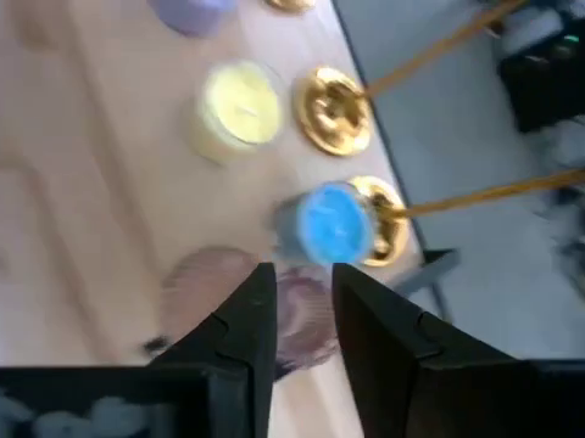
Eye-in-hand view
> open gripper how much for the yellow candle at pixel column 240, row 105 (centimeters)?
The yellow candle at pixel column 240, row 105 has a width of 4.9 cm.
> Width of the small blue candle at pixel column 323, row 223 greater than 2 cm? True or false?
True.
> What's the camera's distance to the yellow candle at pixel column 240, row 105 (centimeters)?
The range from the camera to the yellow candle at pixel column 240, row 105 is 21.8 cm.
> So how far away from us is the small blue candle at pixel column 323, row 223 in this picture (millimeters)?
Looking through the camera, the small blue candle at pixel column 323, row 223 is about 233 mm away.
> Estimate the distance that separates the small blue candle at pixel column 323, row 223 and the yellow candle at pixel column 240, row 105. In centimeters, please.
Going straight from the small blue candle at pixel column 323, row 223 to the yellow candle at pixel column 240, row 105 covers 8.2 cm.
